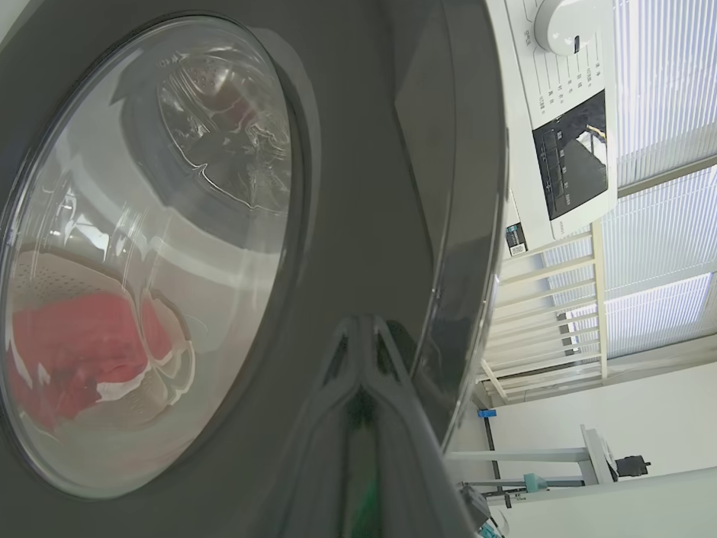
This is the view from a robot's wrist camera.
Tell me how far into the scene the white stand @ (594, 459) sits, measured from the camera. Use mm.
1285
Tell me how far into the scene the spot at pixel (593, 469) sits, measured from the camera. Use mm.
1282
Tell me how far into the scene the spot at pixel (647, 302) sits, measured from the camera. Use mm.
1886
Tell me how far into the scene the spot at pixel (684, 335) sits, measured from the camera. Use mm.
2048
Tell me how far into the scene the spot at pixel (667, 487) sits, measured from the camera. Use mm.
1067
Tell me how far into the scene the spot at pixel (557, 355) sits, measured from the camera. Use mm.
2136
